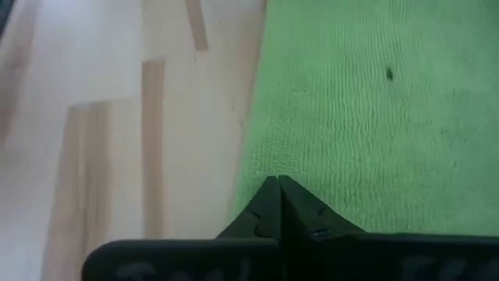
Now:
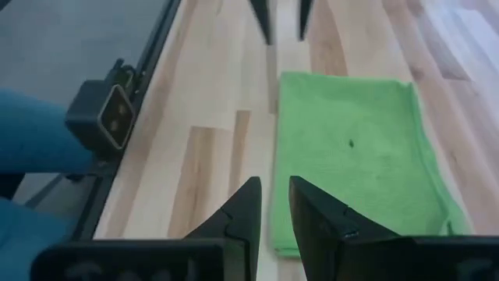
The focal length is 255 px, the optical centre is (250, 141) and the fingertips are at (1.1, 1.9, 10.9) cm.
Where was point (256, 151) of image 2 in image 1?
[179, 116]
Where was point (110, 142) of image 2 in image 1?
out of view
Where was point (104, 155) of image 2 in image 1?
out of view
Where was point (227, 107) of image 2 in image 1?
[125, 62]
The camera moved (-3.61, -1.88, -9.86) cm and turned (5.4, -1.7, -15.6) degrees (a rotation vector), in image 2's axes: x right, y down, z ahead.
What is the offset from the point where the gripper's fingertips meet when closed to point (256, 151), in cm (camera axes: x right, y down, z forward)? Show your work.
Match in image 1: (179, 116)
Lens distortion: small
Without the rotation = (179, 116) rotated by (-5.4, 1.7, 15.6) degrees = (193, 123)
Parallax in x = 193 - 256 = -63 px
Pixels from centre = 193 - 250 = -57 px
Depth = (focal length * move right - pixels from centre * move ahead) / parallax = (255 * (-3.61) - (-57) * (-9.86)) / (-63) = (-920.55 - 562.02) / (-63) = -1482.57 / (-63) = 23.5 cm
Right of the camera = (x - centre x) * depth / focal length = (256 - 250) * 23.5 / 255 = 0.6 cm
Down from the camera = (y - centre y) * depth / focal length = (151 - 141) * 23.5 / 255 = 0.9 cm
Offset = (right, down, depth) - fingertips = (0.6, 0.9, 23.5) - (1.1, 1.9, 10.9) = (-0.5, -1.0, 12.6) cm
Between the fingers? no
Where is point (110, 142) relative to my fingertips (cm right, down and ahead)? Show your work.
Match in image 1: out of view, so can't triangulate
Estimated depth ~ 20.0 cm
Right of the camera = (x - centre x) * depth / focal length = (110 - 250) * 20.0 / 255 = -11.0 cm
Down from the camera = (y - centre y) * depth / focal length = (142 - 141) * 20.0 / 255 = 0.1 cm
Offset = (right, down, depth) - fingertips = (-11.0, 0.1, 20.0) - (1.1, 1.9, 10.9) = (-12.1, -1.8, 9.1) cm
Between the fingers? no
